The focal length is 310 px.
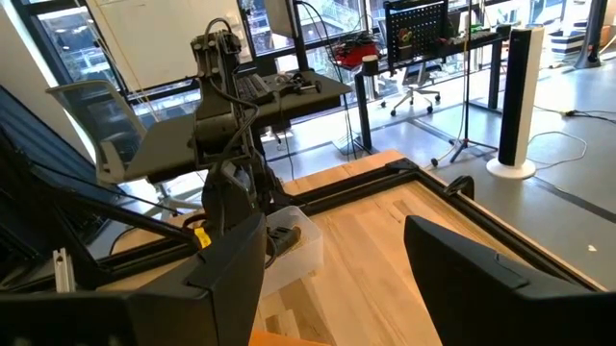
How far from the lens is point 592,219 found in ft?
5.402

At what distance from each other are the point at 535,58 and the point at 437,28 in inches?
26.93

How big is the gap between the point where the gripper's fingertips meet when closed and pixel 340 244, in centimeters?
50.1

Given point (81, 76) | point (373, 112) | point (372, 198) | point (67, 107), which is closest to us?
point (372, 198)

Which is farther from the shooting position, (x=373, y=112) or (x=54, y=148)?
(x=373, y=112)

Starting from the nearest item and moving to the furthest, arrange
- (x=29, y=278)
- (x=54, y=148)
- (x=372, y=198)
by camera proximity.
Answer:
(x=372, y=198) → (x=29, y=278) → (x=54, y=148)

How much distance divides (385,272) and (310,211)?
0.771 feet

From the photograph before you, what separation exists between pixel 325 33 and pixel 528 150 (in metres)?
2.075

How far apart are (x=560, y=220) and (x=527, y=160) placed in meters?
0.649

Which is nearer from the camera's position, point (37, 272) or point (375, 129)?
point (37, 272)

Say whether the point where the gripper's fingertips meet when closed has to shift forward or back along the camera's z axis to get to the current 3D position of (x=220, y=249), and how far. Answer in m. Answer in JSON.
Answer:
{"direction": "back", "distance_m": 0.034}

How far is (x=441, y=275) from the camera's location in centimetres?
8.2

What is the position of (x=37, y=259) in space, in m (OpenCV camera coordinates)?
(-2.035, 0.644, 2.264)

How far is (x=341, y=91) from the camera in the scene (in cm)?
106.3

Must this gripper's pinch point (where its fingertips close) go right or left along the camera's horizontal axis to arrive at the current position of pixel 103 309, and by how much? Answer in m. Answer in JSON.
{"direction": "left", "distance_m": 0.034}

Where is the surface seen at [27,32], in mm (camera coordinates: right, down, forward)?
(-2425, -1186, 2613)

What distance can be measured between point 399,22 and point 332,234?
192.3 cm

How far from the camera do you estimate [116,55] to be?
2643 millimetres

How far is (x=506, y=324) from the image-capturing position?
6.0 centimetres

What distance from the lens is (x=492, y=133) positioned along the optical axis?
272.7cm

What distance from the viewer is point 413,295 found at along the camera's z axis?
467 mm

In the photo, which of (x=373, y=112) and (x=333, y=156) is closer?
(x=333, y=156)

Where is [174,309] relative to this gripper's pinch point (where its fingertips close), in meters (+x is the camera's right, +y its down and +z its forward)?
(-0.031, 0.001, -0.065)

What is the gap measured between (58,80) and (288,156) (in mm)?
2201

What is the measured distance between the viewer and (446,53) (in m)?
2.274

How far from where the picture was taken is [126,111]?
179.4 cm

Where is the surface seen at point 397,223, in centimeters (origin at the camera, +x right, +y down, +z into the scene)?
(16.6, 10.1, 61.5)
